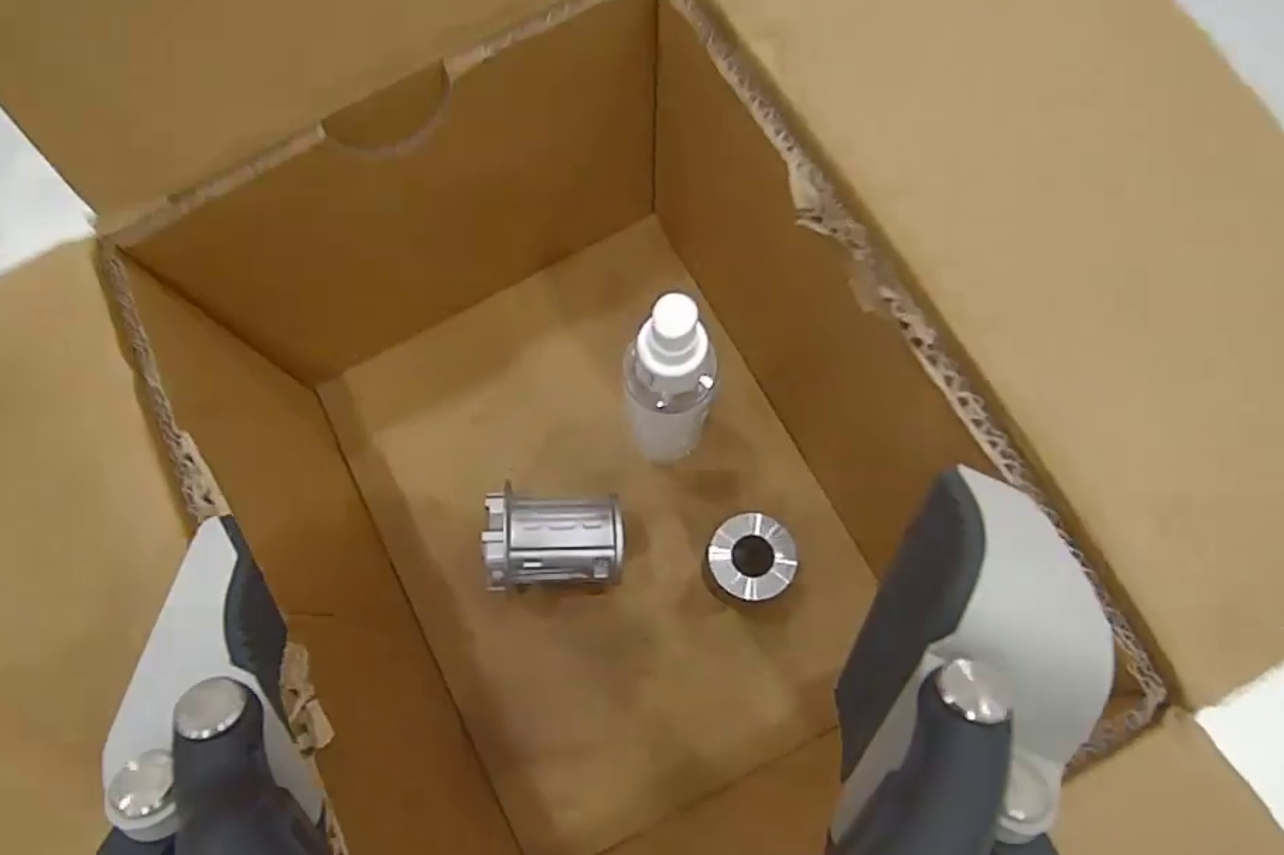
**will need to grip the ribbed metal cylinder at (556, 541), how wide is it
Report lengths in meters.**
0.04

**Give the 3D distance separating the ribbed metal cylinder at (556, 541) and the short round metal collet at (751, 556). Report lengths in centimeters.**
9

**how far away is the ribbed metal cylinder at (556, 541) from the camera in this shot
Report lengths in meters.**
0.31

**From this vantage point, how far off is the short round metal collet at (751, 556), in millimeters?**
313

